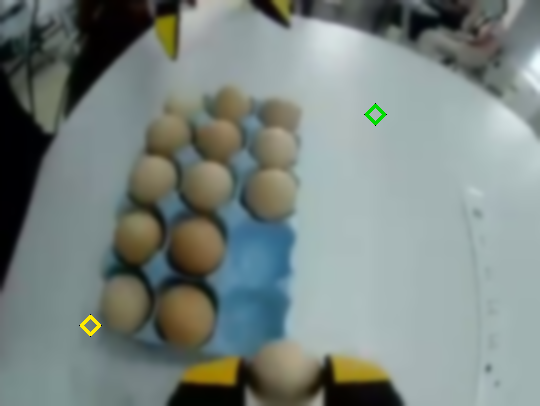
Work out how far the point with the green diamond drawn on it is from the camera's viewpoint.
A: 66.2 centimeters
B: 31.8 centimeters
B
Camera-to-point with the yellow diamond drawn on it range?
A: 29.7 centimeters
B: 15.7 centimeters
B
